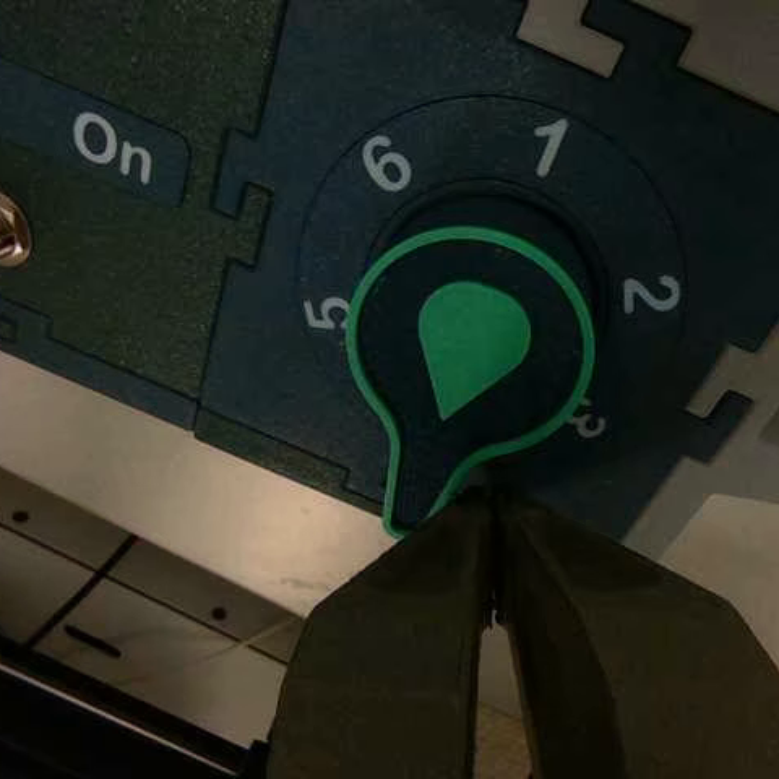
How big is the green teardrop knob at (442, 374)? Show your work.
Physical size ≈ 4.0 cm
Endpoints: (360, 394), (593, 340)
Size in pixels = √((593 − 360)² + (394 − 340)²) = 239 px
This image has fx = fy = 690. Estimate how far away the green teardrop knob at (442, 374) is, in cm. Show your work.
Depth = focal length × physical size ÷ size in pixels = 690 × 4.0 ÷ 239 = 11.5 cm
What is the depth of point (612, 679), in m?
0.070
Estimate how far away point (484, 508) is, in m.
0.123
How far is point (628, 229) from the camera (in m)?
0.120
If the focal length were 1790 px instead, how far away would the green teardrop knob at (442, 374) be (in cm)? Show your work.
Depth = focal length × physical size ÷ size in pixels = 1790 × 4.0 ÷ 239 = 30.0 cm
